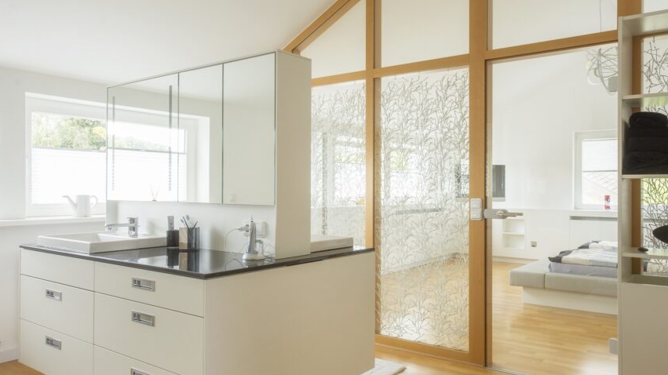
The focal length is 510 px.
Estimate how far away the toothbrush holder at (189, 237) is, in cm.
291.5
